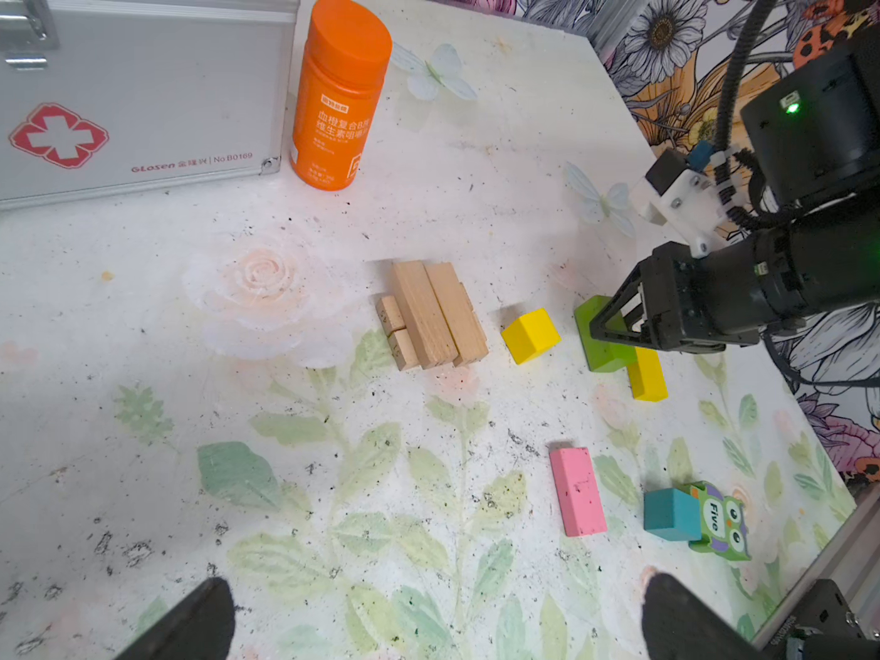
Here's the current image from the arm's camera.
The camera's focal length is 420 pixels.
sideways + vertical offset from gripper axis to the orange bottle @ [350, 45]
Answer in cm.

It's 5.1 centimeters left and 13.3 centimeters up in the gripper's frame.

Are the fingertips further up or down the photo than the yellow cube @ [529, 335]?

The fingertips are further down in the photo.

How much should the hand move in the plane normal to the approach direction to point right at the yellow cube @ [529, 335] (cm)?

The in-plane displacement from the gripper axis to the yellow cube @ [529, 335] amounts to 7.4 centimeters right and 4.6 centimeters down.

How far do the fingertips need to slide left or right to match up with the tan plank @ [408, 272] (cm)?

Looks like 2.1 centimeters left.

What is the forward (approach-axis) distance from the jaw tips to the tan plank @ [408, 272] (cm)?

Still 24.5 centimeters.

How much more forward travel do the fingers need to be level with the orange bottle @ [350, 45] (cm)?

24.6 centimeters from the fingertips.

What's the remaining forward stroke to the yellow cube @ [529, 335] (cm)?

Close to 24.9 centimeters.

